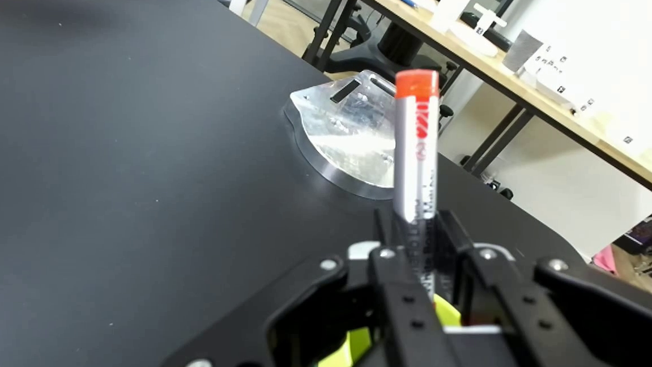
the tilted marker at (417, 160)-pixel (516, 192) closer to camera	tilted marker at (417, 160)
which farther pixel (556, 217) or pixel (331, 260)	pixel (556, 217)
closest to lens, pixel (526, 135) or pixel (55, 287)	pixel (55, 287)
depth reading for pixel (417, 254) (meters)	0.159
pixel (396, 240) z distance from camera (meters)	0.138
